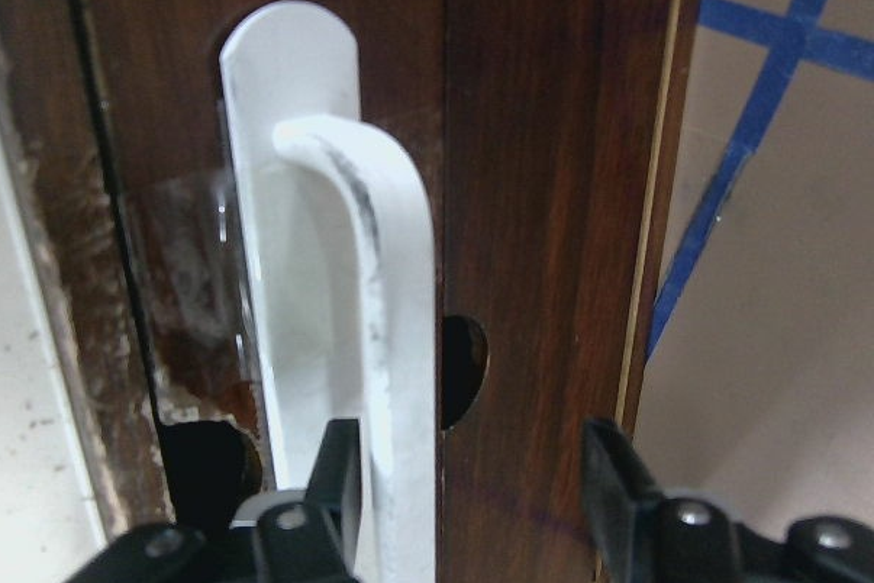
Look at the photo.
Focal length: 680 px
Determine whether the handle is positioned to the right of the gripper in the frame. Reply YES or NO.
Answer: NO.
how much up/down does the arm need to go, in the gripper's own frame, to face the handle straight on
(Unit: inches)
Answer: Up: 0.8 in.
